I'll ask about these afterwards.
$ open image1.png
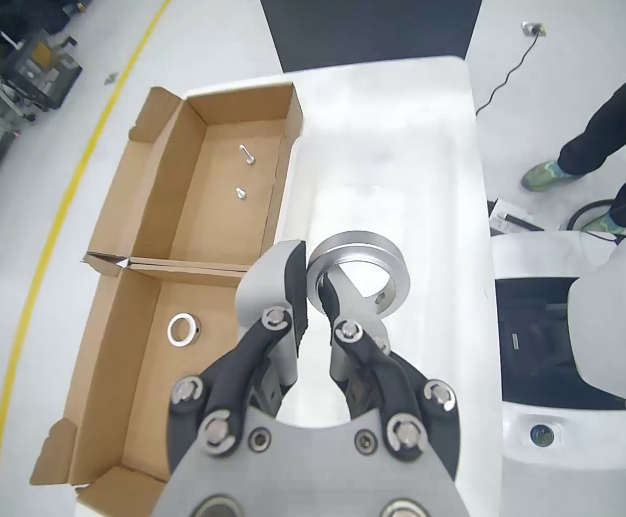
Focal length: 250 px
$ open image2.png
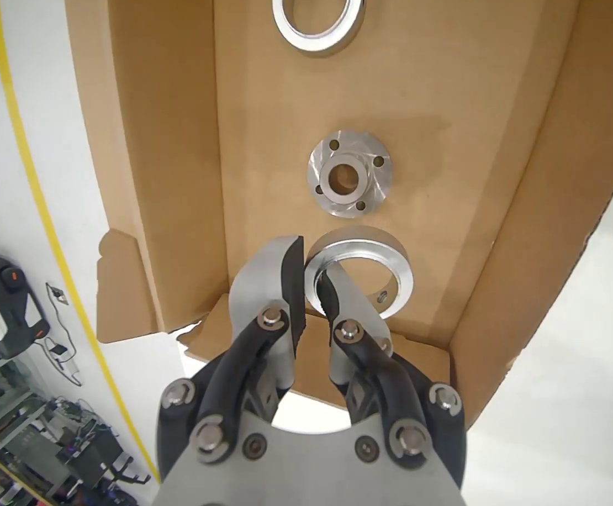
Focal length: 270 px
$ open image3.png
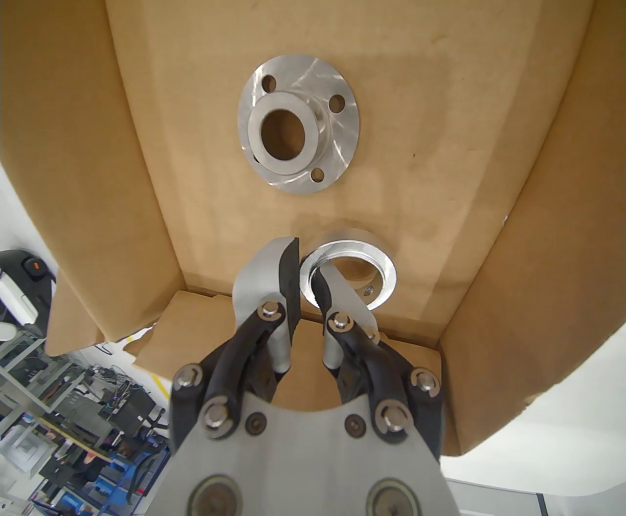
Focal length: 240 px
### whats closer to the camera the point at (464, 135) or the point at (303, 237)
The point at (464, 135).

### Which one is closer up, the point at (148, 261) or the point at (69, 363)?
The point at (148, 261).

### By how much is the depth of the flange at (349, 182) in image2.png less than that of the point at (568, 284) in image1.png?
16.4 inches.

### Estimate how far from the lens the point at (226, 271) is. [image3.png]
Approximately 6.8 inches.

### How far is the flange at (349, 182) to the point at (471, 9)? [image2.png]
Approximately 4.1 inches.

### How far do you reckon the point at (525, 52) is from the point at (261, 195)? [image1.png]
Approximately 72.3 inches.

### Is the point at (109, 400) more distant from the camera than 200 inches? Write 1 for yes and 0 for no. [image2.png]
0

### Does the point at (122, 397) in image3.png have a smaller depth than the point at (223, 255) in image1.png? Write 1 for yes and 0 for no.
0

